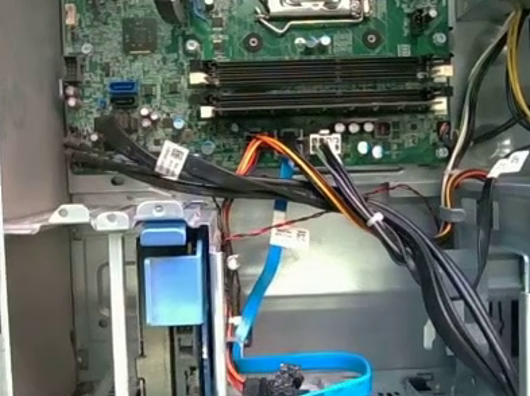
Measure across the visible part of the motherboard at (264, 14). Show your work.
Real size ≈ 24.2 cm
Edges: (62, 14), (447, 14)
Size in pixels = 447 − 62 = 385 px
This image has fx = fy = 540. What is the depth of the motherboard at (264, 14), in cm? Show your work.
Depth = focal length × real size ÷ size in pixels = 540 × 24.2 ÷ 385 = 33.9 cm
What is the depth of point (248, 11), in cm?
33.6
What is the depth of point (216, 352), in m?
0.213
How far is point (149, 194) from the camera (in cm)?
35.2
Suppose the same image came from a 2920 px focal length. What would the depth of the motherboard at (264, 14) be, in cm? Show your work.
Depth = focal length × real size ÷ size in pixels = 2920 × 24.2 ÷ 385 = 183.5 cm
